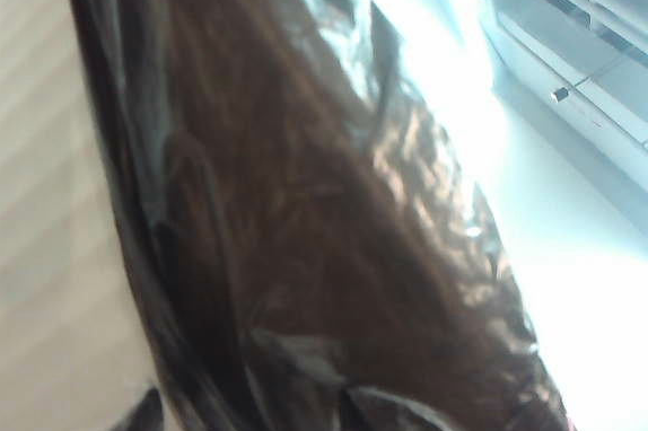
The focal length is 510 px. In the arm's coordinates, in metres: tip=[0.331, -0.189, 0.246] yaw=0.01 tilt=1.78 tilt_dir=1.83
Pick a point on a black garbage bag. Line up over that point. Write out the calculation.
Black garbage bag: pixel (327, 297)
Going straight down, the gripper lands at: (246, 408)
Offset right in the image: about -0.007 m, ignoring height (the point only appears right of the landing spot because of the viewpoint)
Offset up in the image: about 0.000 m
Image right, in the arm's axes = (cos(yaw), sin(yaw)) = (cos(0.01), sin(0.01)) = (1.000, 0.010)
Image up, in the arm's axes = (-sin(yaw), cos(yaw)) = (-0.010, 1.000)
Move = offset right * image right + offset up * image up = -0.007 * (1.000, 0.010) + 0.000 * (-0.010, 1.000) = (-0.007, 0.000) m
Goal = tip + move = (0.331, -0.189) + (-0.007, 0.000) = (0.324, -0.189) m
Distance to move = sqrt((-0.007)^2 + 0.000^2) = 0.007 m
Lined up before the move (within 0.02 m)? 0.007 < 0.02, so yes
